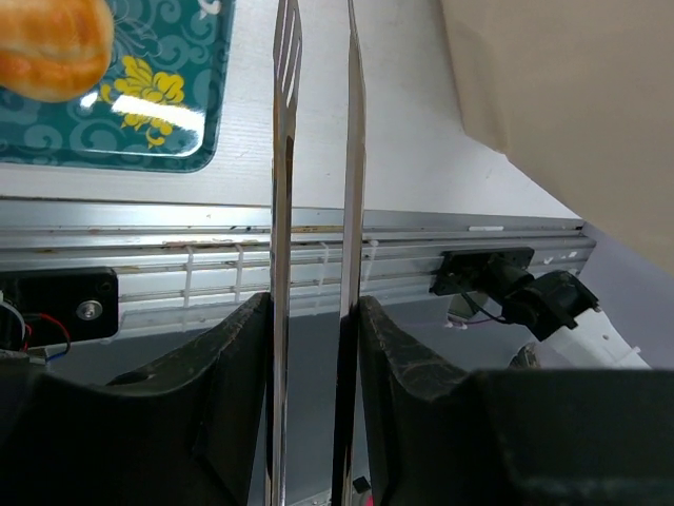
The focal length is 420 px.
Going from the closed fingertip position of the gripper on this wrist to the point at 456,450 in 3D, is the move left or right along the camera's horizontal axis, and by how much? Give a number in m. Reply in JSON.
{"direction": "right", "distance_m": 0.019}

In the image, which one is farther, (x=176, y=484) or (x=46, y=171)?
(x=46, y=171)

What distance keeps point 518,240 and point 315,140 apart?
41.9 cm

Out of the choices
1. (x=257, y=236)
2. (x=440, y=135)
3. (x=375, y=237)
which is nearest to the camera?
(x=257, y=236)

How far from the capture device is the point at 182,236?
1.247 ft

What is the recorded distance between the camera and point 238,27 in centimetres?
30.9

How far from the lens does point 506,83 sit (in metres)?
0.348

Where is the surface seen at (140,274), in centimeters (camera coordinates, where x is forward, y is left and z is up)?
(37.5, 17.2, -1.6)

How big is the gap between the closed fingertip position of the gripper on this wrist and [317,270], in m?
0.326

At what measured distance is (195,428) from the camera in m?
0.067

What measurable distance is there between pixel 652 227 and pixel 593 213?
0.167ft

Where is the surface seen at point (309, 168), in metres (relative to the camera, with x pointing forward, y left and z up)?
(0.399, 0.019, 0.086)

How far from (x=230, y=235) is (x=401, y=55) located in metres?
0.237

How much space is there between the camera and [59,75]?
0.771ft

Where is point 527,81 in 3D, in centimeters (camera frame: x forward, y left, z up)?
(32.3, -15.6, 13.8)

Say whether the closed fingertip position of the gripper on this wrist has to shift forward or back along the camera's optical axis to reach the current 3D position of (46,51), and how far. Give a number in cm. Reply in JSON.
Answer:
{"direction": "forward", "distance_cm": 7.4}

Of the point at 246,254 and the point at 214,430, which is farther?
the point at 246,254

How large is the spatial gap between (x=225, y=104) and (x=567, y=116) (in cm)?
26.3

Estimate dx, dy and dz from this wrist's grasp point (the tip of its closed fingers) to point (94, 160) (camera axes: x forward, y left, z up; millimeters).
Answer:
(147, 164, 86)

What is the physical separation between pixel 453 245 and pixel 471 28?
0.292 m

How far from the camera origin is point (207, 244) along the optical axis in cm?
39.6

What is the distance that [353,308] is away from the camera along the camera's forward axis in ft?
0.434

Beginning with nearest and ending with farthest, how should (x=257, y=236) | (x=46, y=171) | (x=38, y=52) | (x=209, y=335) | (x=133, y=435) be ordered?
1. (x=133, y=435)
2. (x=209, y=335)
3. (x=38, y=52)
4. (x=46, y=171)
5. (x=257, y=236)

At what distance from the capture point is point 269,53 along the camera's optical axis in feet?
1.082

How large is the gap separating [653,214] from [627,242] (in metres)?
0.037

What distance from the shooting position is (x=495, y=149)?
17.02 inches

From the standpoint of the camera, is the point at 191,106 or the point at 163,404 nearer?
the point at 163,404
